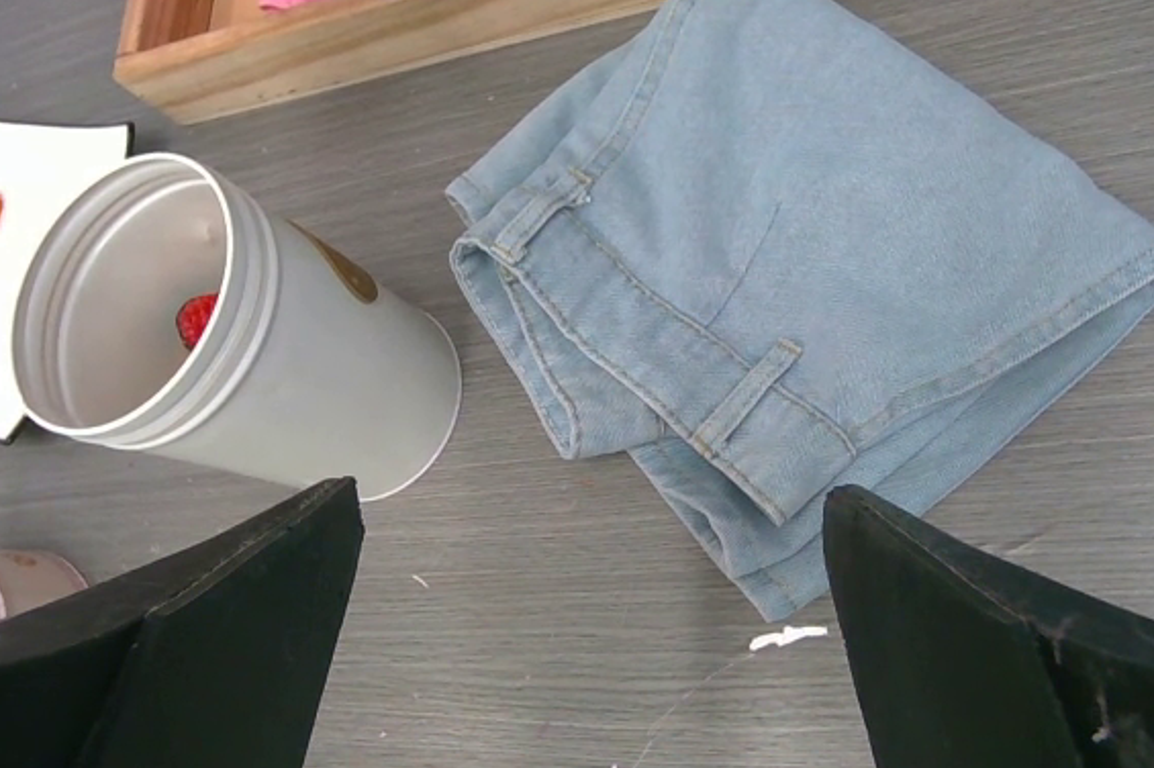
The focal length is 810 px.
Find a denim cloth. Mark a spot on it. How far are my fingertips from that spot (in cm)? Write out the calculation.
Where the fingertips would meet: at (587, 499), depth ~ 14.9 cm
Denim cloth: at (766, 262), depth ~ 34.3 cm
Ahead = object depth - fingertip depth = 34.3 - 14.9 = 19.4 cm
Right of the fingertips ~ 7.4 cm
Down from the fingertips ~ -7.8 cm
Straight-line distance = sqrt(ahead**2 + right**2 + down**2) = sqrt(19.4**2 + 7.4**2 + (-7.8)**2) = 22.2 cm
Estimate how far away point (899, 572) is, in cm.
11.2
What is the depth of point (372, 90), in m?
0.47
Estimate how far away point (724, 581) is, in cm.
33.2
